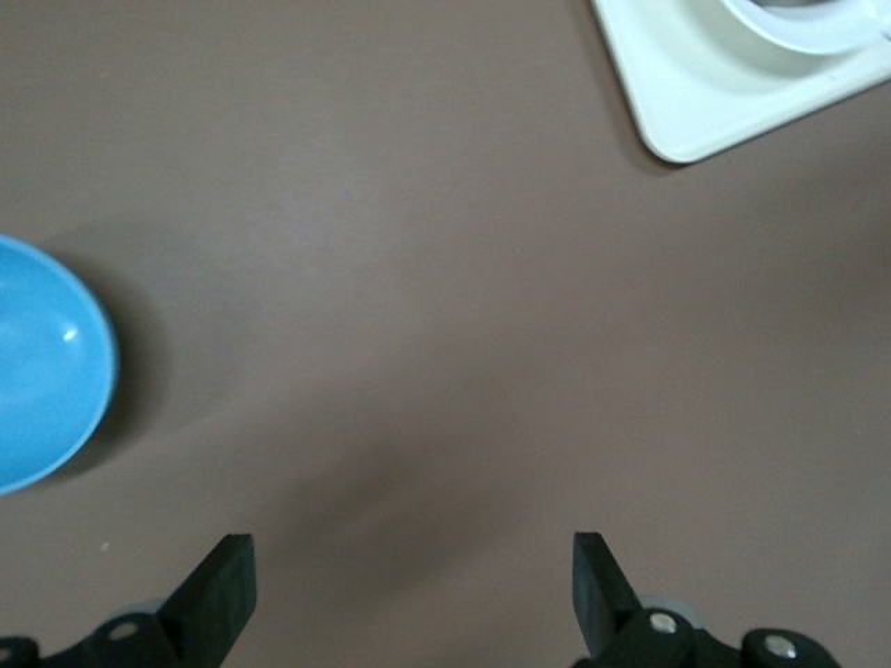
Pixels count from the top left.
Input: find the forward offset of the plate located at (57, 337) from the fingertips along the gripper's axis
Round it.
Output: 0.14 metres
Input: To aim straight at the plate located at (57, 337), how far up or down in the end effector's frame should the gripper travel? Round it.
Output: up by 0.05 metres
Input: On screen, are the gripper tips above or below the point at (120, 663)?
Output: above
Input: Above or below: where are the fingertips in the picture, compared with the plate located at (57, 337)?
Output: below
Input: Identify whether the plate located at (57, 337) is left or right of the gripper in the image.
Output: left
